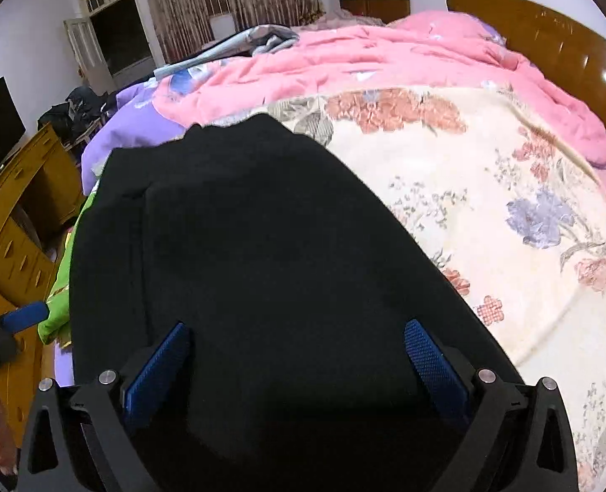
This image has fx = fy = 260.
Which is nearer to us in this shot, pixel (356, 373) or pixel (131, 218)?
pixel (356, 373)
Which is nearer to us in this shot, pixel (400, 178) or pixel (312, 276)?
pixel (312, 276)
Which is nearer to us in this shot, pixel (445, 370) or pixel (365, 287)?
pixel (445, 370)
What distance is pixel (388, 130) from the camera at?
20.7 centimetres
